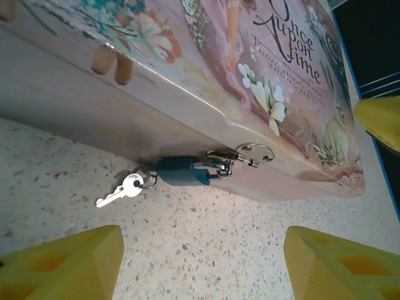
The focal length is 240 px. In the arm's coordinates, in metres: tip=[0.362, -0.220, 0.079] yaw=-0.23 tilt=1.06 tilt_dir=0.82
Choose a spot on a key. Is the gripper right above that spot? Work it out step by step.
Key: pixel (122, 191)
Going straight down, the gripper lands at: (125, 241)
Offset right in the image ≈ -0.008 m
Offset up in the image ≈ 0.028 m
Image right, in the arm's axes = (cos(yaw), sin(yaw)) = (cos(-0.23), sin(-0.23)) = (0.974, -0.228)
Image up, in the arm's axes = (-sin(yaw), cos(yaw)) = (0.228, 0.974)
Move = offset right · image right + offset up · image up = -0.008 · (0.974, -0.228) + 0.028 · (0.228, 0.974) = (-0.001, 0.029) m
Goal = tip + move = (0.362, -0.220) + (-0.001, 0.029) = (0.361, -0.191) m
Length of the move = √((-0.001)² + 0.029²) = 0.029 m
Lined up (within 0.02 m)? 0.029 ≥ 0.02, so no
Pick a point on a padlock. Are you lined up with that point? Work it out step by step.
Padlock: pixel (183, 171)
Going straight down, the gripper lands at: (125, 241)
Offset right in the image ≈ 0.011 m
Offset up in the image ≈ 0.036 m
Image right, in the arm's axes = (cos(yaw), sin(yaw)) = (cos(-0.23), sin(-0.23)) = (0.974, -0.228)
Image up, in the arm's axes = (-sin(yaw), cos(yaw)) = (0.228, 0.974)
Move = offset right · image right + offset up · image up = 0.011 · (0.974, -0.228) + 0.036 · (0.228, 0.974) = (0.019, 0.033) m
Goal = tip + move = (0.362, -0.220) + (0.019, 0.033) = (0.381, -0.187) m
Length of the move = √(0.019² + 0.033²) = 0.038 m
Lined up (within 0.02 m)? 0.038 ≥ 0.02, so no
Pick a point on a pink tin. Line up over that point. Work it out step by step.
Pink tin: pixel (250, 75)
Going straight down, the gripper lands at: (125, 241)
Offset right in the image ≈ 0.012 m
Offset up in the image ≈ 0.073 m
Image right, in the arm's axes = (cos(yaw), sin(yaw)) = (cos(-0.23), sin(-0.23)) = (0.974, -0.228)
Image up, in the arm's axes = (-sin(yaw), cos(yaw)) = (0.228, 0.974)
Move = offset right · image right + offset up · image up = 0.012 · (0.974, -0.228) + 0.073 · (0.228, 0.974) = (0.028, 0.068) m
Goal = tip + move = (0.362, -0.220) + (0.028, 0.068) = (0.390, -0.152) m
Length of the move = √(0.028² + 0.068²) = 0.074 m
Already lined up (within 0.02 m)? 0.074 ≥ 0.02, so no
